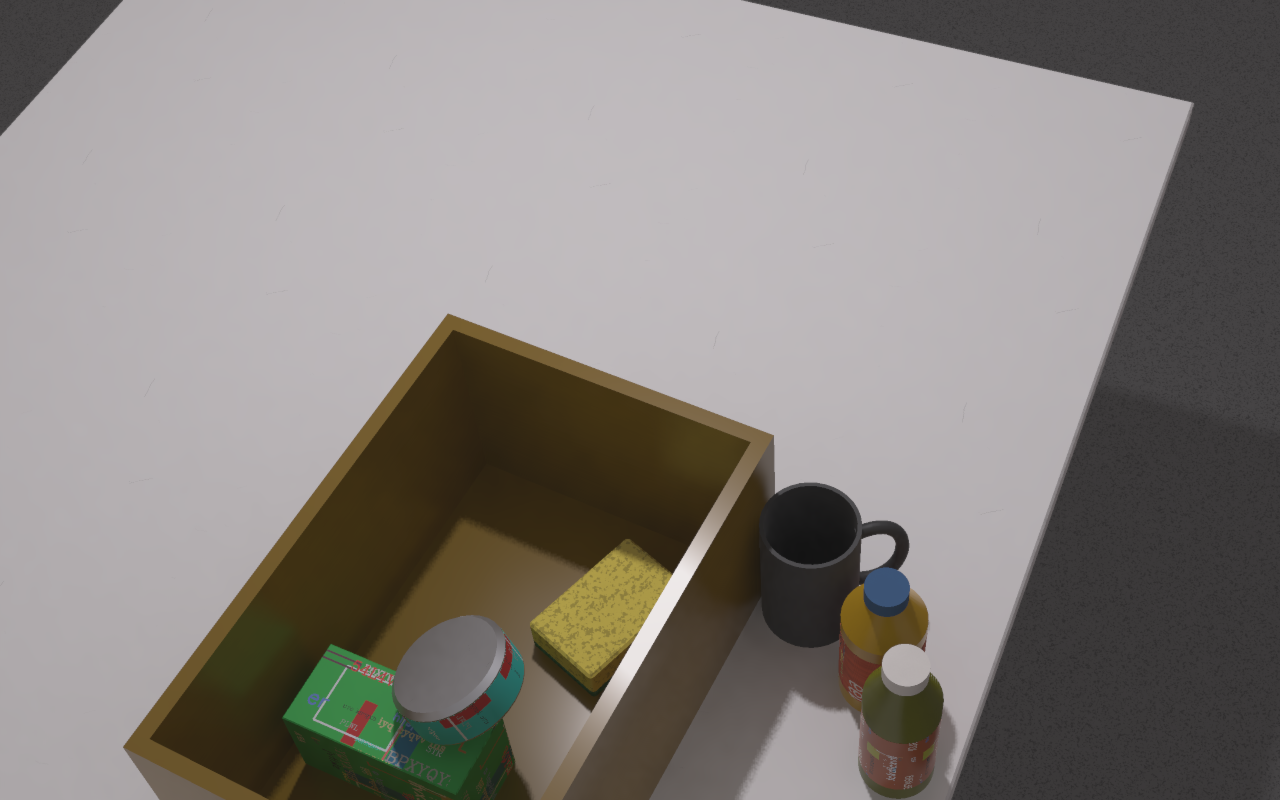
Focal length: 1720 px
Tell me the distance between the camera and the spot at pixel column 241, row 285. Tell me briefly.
Roughly 151 centimetres.
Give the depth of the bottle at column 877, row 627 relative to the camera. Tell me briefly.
Somewhere near 114 centimetres.
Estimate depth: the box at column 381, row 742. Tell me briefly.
The box at column 381, row 742 sits about 115 centimetres away.
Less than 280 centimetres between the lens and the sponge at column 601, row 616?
Yes.
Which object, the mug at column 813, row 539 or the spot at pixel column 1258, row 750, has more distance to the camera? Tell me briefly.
That's the spot at pixel column 1258, row 750.
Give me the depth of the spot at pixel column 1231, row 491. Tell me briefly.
205 centimetres or so.
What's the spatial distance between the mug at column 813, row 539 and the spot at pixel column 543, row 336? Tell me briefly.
roughly 32 centimetres
